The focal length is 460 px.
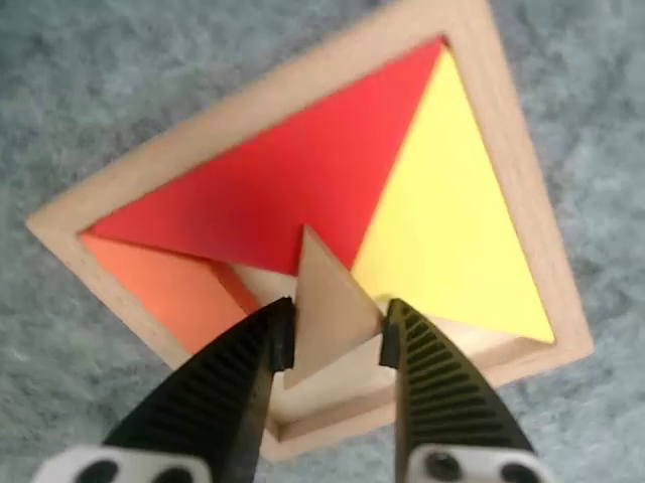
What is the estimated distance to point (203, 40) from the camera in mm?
115

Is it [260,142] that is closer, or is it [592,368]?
[260,142]

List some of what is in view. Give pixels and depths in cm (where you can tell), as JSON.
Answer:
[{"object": "square wooden tray", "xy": [509, 151], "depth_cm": 12.9}, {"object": "small pale tan triangle", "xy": [325, 296], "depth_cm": 12.8}, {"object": "big red triangle", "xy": [293, 171], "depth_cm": 12.5}, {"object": "big yellow triangle", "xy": [443, 231]}]

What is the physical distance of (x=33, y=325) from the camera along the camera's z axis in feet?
0.50

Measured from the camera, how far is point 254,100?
0.369 ft

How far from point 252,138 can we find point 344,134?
2.4 cm

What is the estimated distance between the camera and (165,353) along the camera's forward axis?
16.4cm

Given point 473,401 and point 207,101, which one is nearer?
point 473,401

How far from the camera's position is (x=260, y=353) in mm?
104

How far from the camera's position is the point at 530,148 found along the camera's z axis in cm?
12.9

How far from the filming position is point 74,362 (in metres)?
0.16

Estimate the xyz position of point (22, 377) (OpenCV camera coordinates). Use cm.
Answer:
(-10.7, 5.1, 16.6)

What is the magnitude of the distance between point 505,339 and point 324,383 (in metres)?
0.07

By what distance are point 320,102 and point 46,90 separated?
0.232 feet

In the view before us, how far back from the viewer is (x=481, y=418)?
0.09m

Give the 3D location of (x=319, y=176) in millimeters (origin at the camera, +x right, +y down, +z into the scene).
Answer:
(1, -16, 126)

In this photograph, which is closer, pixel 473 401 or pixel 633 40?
pixel 473 401

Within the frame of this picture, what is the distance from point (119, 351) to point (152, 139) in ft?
0.27
